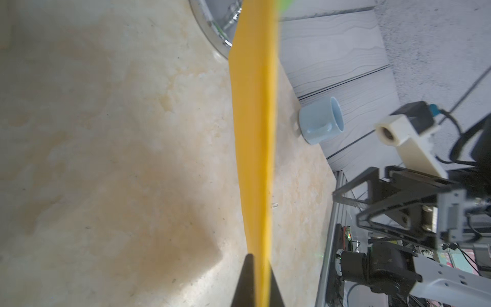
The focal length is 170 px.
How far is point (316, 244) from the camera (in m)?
0.396
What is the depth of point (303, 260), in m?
0.345
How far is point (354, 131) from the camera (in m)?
0.550
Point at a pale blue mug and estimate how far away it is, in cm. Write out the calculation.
Pixel: (322, 124)
Endpoints: (314, 102), (327, 138)
Apparent size = sqrt((327 - 314)^2 + (138 - 102)^2) = 38 px
Real size ≈ 9.3 cm
Depth = focal length * real size / apparent size = 170 * 9.3 / 38 = 41.6 cm
